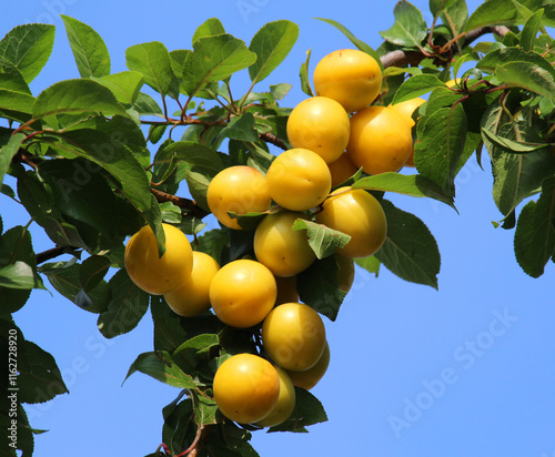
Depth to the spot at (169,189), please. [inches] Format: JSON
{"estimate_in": 19.2}

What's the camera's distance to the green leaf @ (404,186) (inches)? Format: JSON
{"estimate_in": 18.0}

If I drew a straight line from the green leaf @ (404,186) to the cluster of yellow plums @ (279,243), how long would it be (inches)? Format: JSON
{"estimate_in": 2.5}

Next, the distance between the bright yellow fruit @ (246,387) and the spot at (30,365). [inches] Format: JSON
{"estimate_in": 4.8}

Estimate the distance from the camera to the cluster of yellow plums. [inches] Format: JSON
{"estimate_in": 17.8}

